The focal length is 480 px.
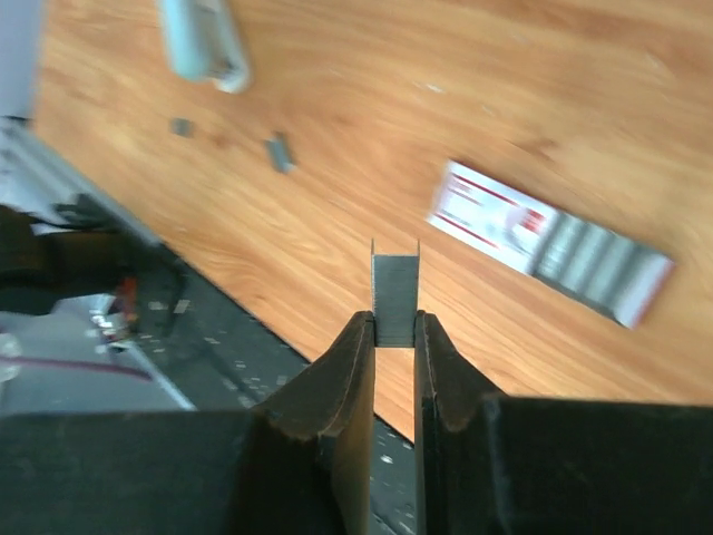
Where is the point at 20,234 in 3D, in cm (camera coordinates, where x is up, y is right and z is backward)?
(2.7, -27.1, -40.4)

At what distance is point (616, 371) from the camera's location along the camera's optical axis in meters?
0.236

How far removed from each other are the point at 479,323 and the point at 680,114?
14.7 centimetres

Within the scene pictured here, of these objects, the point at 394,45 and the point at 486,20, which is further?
the point at 394,45

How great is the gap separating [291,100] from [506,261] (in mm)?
199

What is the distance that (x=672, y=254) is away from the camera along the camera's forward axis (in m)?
0.215

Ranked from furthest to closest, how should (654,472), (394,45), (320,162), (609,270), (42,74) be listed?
1. (42,74)
2. (320,162)
3. (394,45)
4. (609,270)
5. (654,472)

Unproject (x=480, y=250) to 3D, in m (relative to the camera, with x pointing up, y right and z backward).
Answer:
(0.010, 0.069, -0.262)

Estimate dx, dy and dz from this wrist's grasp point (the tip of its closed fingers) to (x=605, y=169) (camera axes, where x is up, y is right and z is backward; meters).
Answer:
(0.065, 0.114, -0.080)

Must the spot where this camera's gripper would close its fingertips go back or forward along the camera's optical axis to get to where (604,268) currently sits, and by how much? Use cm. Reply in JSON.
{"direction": "forward", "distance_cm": 7.8}

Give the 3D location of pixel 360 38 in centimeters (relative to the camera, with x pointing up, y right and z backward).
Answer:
(14.9, 0.3, -30.9)

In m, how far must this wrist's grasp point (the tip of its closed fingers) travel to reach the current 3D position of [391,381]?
0.184

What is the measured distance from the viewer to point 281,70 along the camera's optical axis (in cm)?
35.4

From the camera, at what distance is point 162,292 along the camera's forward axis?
1.506 ft

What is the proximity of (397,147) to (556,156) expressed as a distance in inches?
3.92

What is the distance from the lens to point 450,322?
29.1cm

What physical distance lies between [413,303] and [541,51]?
0.600ft

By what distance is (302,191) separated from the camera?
1.158ft

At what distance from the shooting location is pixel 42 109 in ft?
1.933

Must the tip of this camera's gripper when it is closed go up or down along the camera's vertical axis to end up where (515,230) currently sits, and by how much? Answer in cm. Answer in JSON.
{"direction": "up", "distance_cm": 3.7}

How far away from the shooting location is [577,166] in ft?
0.778

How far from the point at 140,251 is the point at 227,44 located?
0.707 ft

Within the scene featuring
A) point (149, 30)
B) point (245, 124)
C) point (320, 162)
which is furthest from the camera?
point (149, 30)

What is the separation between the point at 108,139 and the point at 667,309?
1.704 feet

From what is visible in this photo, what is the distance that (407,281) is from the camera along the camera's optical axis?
0.131 meters

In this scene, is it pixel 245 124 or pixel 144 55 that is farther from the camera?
pixel 144 55

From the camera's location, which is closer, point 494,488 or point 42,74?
point 494,488
